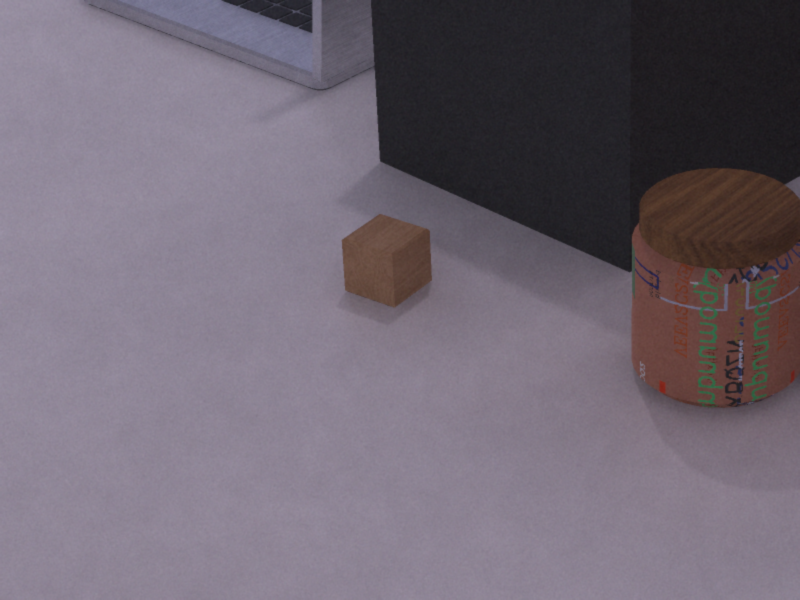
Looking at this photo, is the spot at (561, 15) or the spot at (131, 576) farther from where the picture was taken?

Looks like the spot at (561, 15).

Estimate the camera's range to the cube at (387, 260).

It's about 1.27 metres away.

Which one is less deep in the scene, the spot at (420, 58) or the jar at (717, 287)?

That's the jar at (717, 287).

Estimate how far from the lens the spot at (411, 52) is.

About 1.36 metres from the camera.

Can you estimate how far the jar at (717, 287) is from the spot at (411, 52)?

Roughly 0.30 metres in a straight line.

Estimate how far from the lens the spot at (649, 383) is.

About 1.19 metres.

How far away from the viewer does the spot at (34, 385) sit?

I'd estimate 1.23 metres.

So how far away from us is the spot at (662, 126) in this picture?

Roughly 1.27 metres from the viewpoint.

